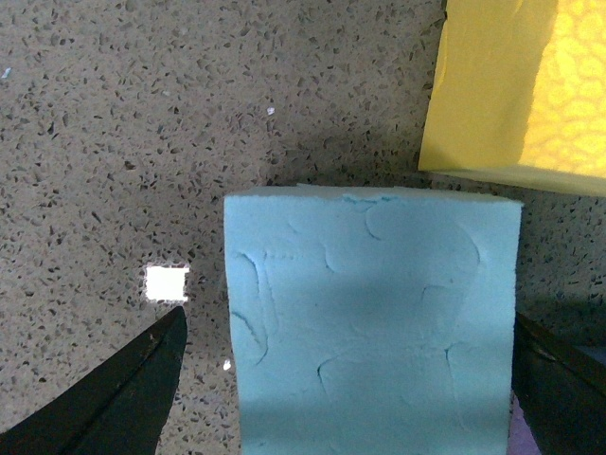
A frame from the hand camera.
Estimate the distance from the camera to pixel 341,204. Round it. Tell me briefly.

7 cm or so.

Measure how far the yellow cube at 516,85 and pixel 43,268 are from each other. Round it. Tell me briefly.

Roughly 15 cm in a straight line.

